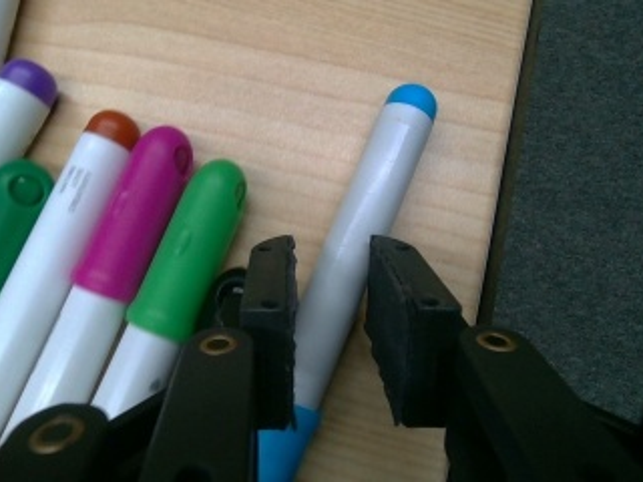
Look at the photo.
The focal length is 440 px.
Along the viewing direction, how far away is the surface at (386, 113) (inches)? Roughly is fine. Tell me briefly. 4 inches.
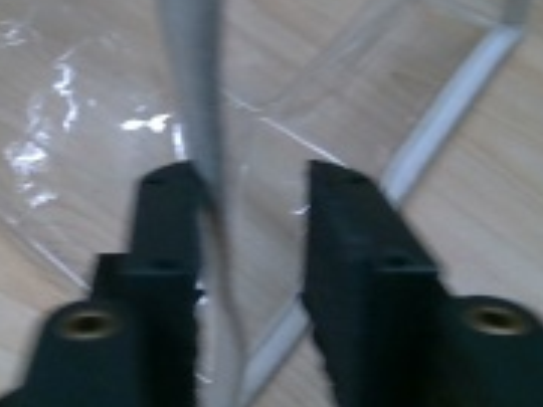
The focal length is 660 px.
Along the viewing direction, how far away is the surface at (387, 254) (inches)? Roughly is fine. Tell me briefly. 3 inches.
